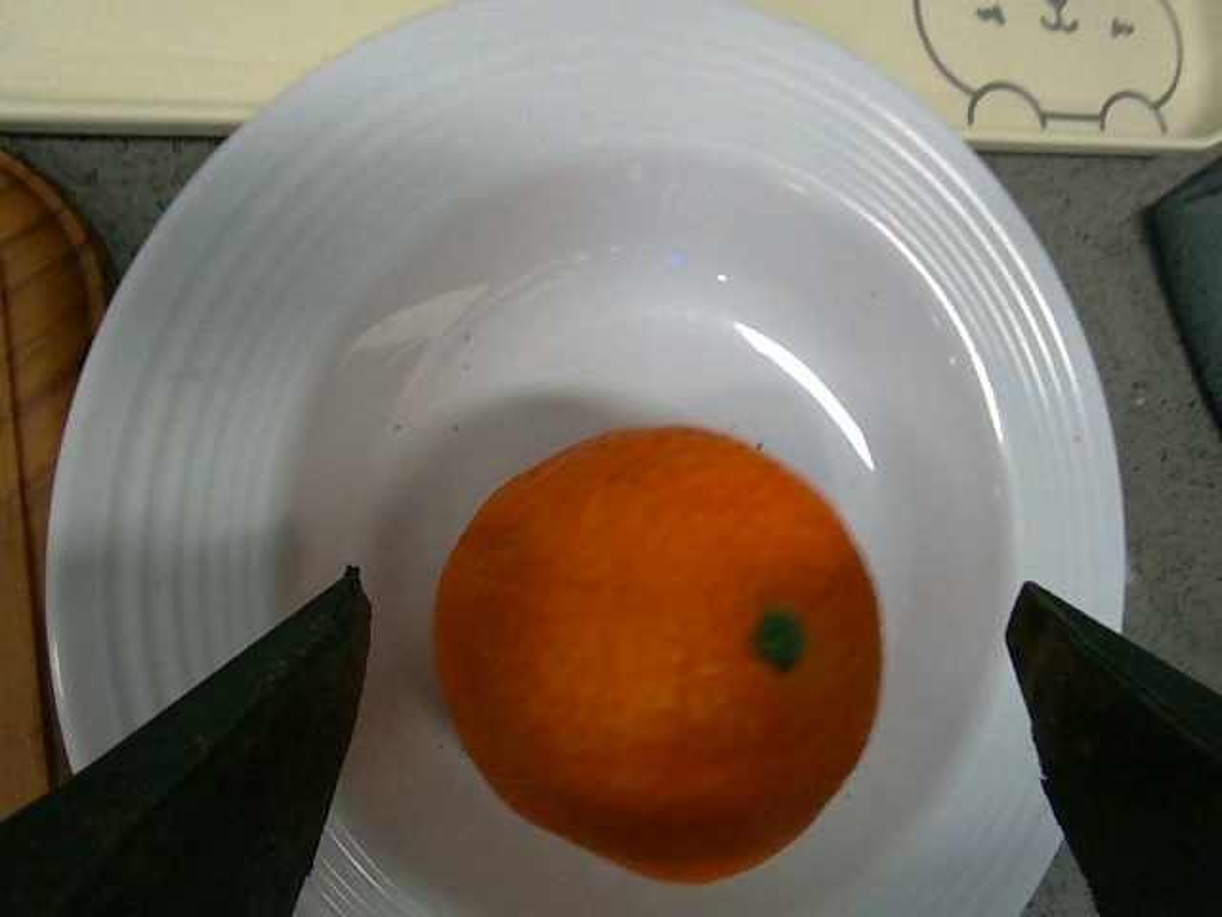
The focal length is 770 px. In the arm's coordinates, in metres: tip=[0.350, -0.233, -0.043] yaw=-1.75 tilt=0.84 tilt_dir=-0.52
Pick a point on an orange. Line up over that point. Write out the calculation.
Orange: pixel (659, 640)
Going straight down, the gripper lands at: (687, 607)
Offset right in the picture ≈ -0.006 m
Offset up in the picture ≈ -0.004 m
Picture right, in the arm's axes = (cos(yaw), sin(yaw)) = (cos(-1.75), sin(-1.75)) = (-0.178, -0.984)
Picture up, in the arm's axes = (-sin(yaw), cos(yaw)) = (0.984, -0.178)
Move = offset right × picture right + offset up × picture up = -0.006 × (-0.178, -0.984) + (-0.004) × (0.984, -0.178) = (-0.003, 0.007) m
Target = tip + move = (0.350, -0.233) + (-0.003, 0.007) = (0.347, -0.226) m
Distance to move = √((-0.003)² + 0.007²) = 0.008 m
Lined up before the move (within 0.02 m)? 0.008 < 0.02, so yes
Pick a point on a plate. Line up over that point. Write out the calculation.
Plate: pixel (527, 228)
Going straight down, the gripper lands at: (687, 607)
Offset right in the picture ≈ -0.016 m
Offset up in the picture ≈ 0.074 m
Picture right, in the arm's axes = (cos(yaw), sin(yaw)) = (cos(-1.75), sin(-1.75)) = (-0.178, -0.984)
Picture up, in the arm's axes = (-sin(yaw), cos(yaw)) = (0.984, -0.178)
Move = offset right × picture right + offset up × picture up = -0.016 × (-0.178, -0.984) + 0.074 × (0.984, -0.178) = (0.076, 0.003) m
Target = tip + move = (0.350, -0.233) + (0.076, 0.003) = (0.426, -0.230) m
Distance to move = √(0.076² + 0.003²) = 0.076 m
Lined up before the move (within 0.02 m)? 0.076 ≥ 0.02, so no
